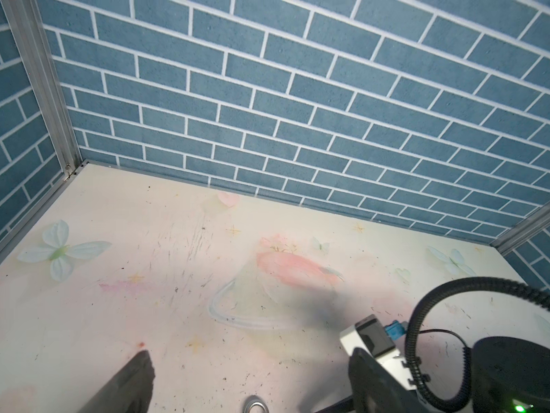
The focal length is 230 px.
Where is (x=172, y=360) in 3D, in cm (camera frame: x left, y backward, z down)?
(13.4, -27.6, 18.8)

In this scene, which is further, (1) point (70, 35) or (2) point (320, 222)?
(2) point (320, 222)

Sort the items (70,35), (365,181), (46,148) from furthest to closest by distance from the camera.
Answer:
1. (365,181)
2. (46,148)
3. (70,35)

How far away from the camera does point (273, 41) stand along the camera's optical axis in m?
0.416

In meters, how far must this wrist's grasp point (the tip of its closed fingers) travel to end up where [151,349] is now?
0.268

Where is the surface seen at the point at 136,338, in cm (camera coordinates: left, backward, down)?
(18.5, -27.9, 16.4)

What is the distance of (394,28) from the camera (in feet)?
1.398

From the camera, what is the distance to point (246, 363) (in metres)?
0.304

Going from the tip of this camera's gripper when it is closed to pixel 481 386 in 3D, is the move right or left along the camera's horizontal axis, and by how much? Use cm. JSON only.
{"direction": "right", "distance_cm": 17.5}

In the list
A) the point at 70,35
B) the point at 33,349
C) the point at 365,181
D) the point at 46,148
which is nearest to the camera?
the point at 33,349

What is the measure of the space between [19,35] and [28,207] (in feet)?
0.888

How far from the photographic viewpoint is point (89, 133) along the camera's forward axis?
0.477 meters

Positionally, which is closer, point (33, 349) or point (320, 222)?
point (33, 349)

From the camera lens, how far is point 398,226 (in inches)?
28.22

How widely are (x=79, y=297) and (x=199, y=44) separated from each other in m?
0.422

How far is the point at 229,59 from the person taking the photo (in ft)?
1.395

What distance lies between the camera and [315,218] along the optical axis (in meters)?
0.584

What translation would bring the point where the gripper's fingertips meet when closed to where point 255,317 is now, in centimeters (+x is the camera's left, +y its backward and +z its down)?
(2.1, -26.7, 10.7)

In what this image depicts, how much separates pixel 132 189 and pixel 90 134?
157 mm

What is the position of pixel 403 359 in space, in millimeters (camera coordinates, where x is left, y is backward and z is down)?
(-132, -246, 149)

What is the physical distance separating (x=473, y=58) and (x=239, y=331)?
1.917 feet

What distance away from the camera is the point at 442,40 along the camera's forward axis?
0.444 meters

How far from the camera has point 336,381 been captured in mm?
329

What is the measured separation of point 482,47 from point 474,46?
14 mm

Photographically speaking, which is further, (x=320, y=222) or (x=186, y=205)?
(x=320, y=222)

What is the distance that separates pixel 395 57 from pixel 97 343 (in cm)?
62.1

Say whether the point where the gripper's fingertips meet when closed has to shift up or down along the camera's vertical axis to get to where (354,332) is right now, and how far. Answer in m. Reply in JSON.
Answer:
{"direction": "down", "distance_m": 0.070}
